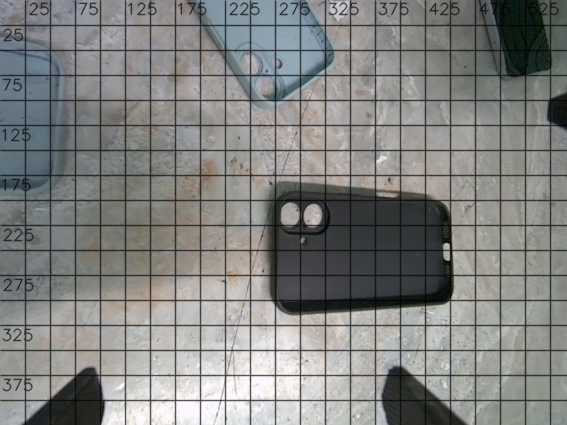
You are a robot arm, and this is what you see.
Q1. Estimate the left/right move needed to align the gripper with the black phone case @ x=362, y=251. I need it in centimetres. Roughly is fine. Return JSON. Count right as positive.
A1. {"right_cm": 9}

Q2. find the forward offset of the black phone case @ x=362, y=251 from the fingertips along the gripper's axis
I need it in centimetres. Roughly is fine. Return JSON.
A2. {"estimate_cm": 13}

